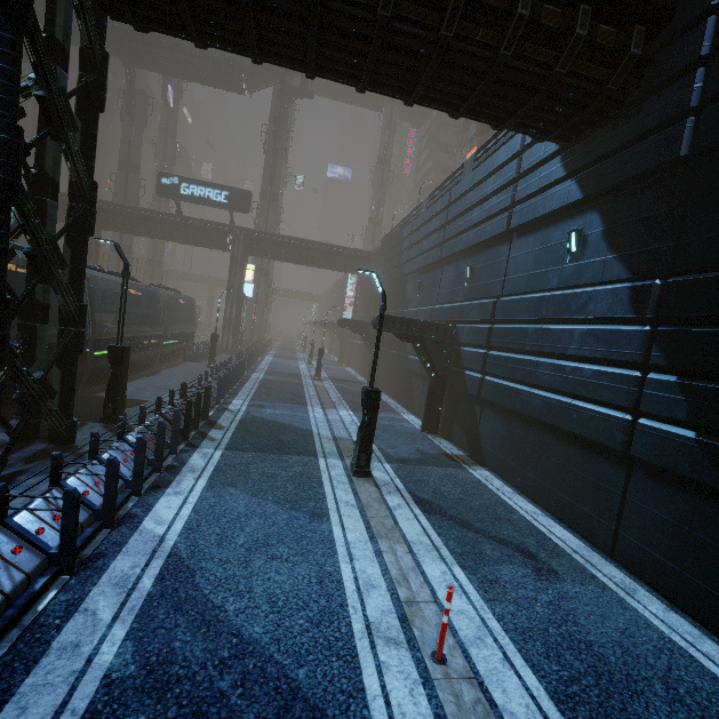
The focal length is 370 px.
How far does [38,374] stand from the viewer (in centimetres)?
796

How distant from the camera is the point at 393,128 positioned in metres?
56.6

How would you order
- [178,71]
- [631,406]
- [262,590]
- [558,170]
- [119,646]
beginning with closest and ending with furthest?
[119,646] < [262,590] < [631,406] < [558,170] < [178,71]

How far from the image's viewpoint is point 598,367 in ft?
28.0

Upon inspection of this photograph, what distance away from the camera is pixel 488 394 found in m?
12.8

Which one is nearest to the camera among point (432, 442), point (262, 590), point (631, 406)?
point (262, 590)

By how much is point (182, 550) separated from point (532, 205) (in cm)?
1308

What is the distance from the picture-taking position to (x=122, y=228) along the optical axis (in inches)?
1313

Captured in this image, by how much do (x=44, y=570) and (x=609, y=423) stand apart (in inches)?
406

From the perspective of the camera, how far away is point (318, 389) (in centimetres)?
2366

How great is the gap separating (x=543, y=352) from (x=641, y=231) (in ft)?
11.9

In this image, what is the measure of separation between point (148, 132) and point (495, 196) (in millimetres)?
90080

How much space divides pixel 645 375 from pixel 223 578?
8743 millimetres

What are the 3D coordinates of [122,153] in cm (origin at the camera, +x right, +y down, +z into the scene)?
(-2654, -2305, 4110)

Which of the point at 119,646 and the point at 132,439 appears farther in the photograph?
the point at 132,439

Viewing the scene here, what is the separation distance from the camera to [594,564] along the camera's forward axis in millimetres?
7503

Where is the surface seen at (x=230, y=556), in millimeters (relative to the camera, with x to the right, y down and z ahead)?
(-2152, 3279, 6056)

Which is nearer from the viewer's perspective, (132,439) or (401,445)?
(132,439)

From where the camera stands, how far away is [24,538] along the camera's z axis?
491cm

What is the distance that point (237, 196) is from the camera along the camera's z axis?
32.1 metres

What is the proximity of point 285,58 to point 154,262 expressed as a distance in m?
51.8

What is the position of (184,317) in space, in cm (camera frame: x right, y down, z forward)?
(-1452, -349, 3034)

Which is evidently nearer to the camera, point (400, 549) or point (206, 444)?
point (400, 549)
